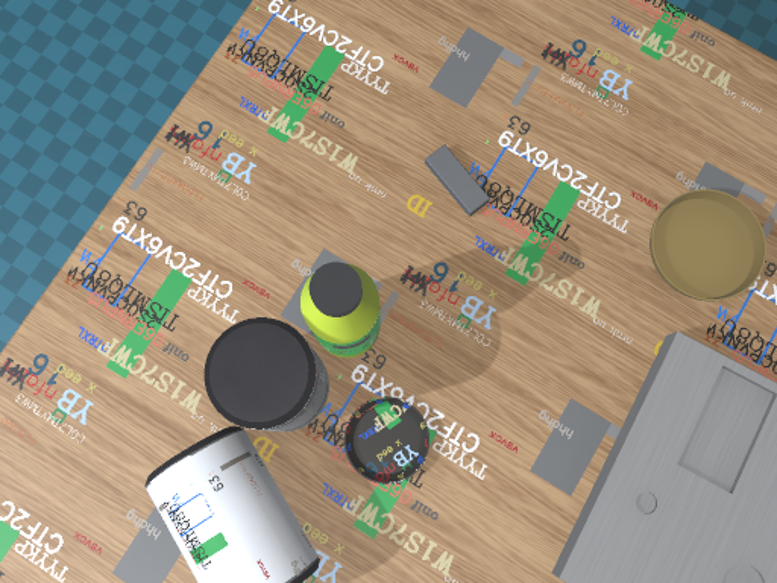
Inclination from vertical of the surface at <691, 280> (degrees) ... 90
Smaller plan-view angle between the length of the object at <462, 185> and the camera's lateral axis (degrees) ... 52
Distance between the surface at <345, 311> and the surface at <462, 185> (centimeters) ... 20
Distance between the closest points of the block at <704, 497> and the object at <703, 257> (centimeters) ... 3
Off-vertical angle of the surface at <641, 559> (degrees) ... 90
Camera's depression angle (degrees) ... 79
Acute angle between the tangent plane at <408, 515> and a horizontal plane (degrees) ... 0
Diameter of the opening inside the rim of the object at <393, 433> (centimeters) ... 6
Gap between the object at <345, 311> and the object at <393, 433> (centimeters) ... 3
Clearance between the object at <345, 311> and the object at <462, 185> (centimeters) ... 10
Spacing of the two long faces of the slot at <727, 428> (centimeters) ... 4
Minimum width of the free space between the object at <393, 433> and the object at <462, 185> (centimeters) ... 15
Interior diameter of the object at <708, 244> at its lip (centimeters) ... 8
